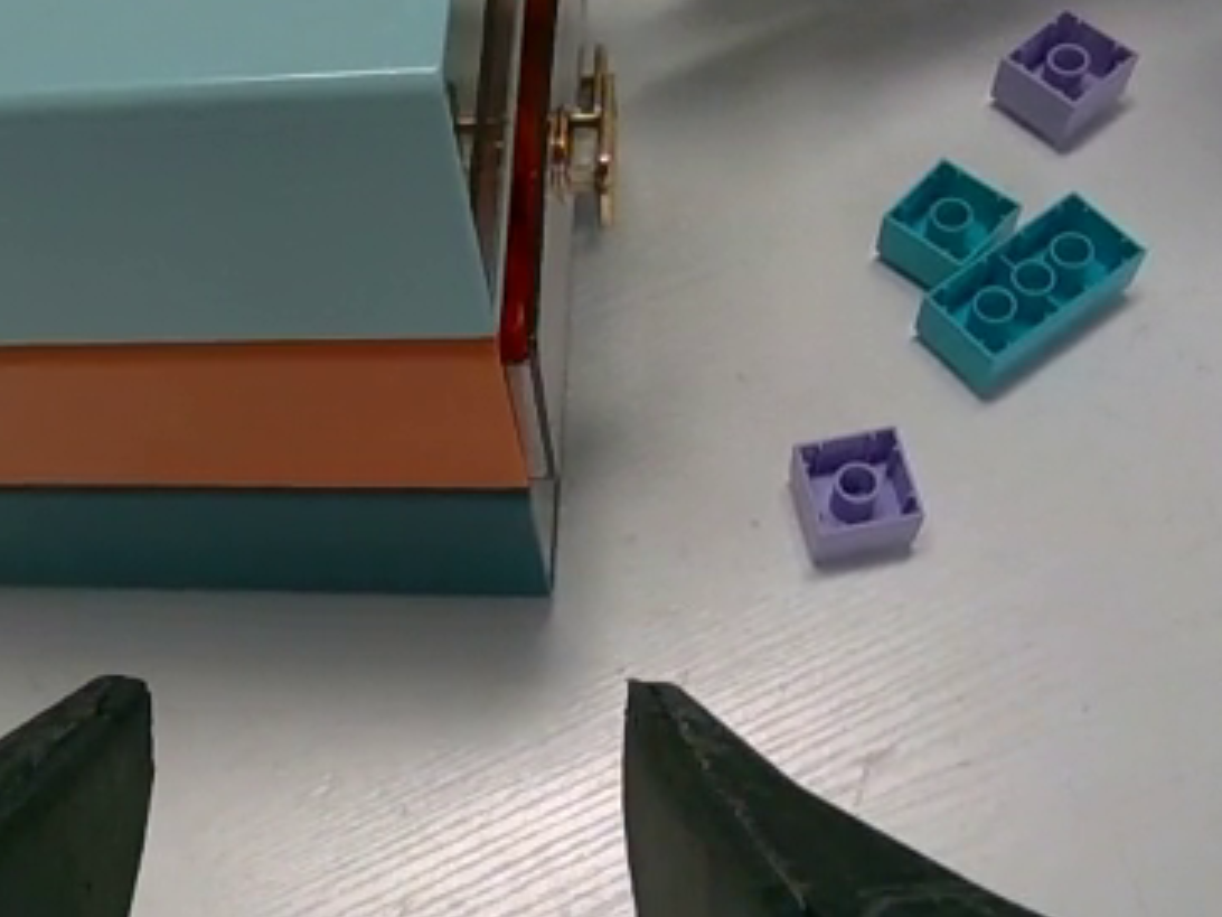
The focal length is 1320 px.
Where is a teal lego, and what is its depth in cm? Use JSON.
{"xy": [1032, 293], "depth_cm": 41.4}
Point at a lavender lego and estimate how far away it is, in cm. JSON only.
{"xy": [851, 488], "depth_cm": 40.9}
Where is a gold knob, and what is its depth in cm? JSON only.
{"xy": [582, 129], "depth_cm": 34.4}
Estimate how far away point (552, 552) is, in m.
0.418
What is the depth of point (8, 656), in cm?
44.7
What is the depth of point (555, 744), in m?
0.404
